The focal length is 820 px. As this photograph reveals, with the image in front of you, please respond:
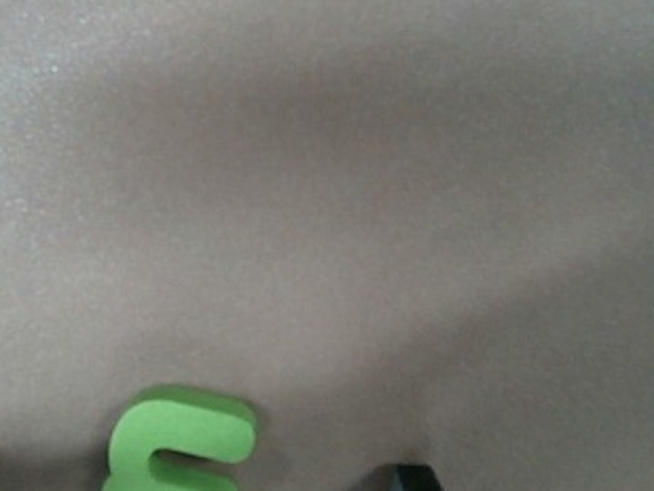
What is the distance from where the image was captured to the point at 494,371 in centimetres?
15.1

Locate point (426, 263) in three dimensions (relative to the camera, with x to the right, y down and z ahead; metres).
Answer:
(0.017, 0.003, 0.147)

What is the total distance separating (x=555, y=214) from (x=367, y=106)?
38 mm

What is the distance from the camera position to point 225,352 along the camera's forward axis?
14.7cm

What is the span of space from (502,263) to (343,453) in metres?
0.044

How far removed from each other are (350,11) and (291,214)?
3.6 cm

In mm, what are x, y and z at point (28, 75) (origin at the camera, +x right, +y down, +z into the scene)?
(-52, -30, 137)

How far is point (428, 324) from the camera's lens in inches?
5.85

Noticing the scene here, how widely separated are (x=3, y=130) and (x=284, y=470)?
79 mm

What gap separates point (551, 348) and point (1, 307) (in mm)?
98

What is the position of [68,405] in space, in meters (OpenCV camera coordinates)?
(-0.047, 0.029, 0.146)

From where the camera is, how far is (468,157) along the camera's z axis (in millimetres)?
145

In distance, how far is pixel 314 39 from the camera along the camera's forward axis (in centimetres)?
14.0

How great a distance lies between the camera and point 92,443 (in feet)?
0.485

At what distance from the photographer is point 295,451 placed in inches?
5.93

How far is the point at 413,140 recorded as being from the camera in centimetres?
14.4

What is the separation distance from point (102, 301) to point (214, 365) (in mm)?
23

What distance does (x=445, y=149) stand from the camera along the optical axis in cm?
14.4
